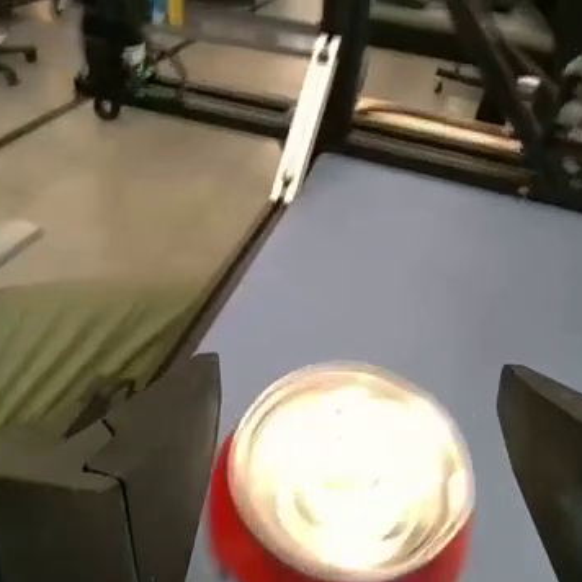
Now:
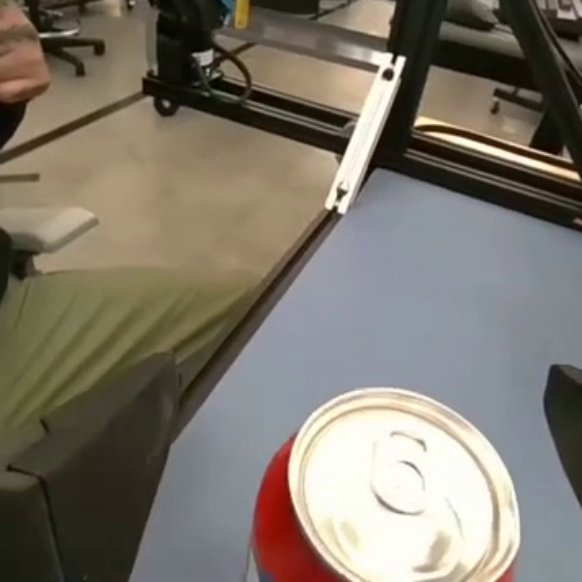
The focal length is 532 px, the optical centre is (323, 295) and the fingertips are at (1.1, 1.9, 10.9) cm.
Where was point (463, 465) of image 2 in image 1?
[417, 432]
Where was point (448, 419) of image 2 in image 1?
[403, 390]
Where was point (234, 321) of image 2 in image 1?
[185, 321]
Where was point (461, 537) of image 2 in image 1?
[419, 503]
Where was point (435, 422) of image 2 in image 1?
[389, 394]
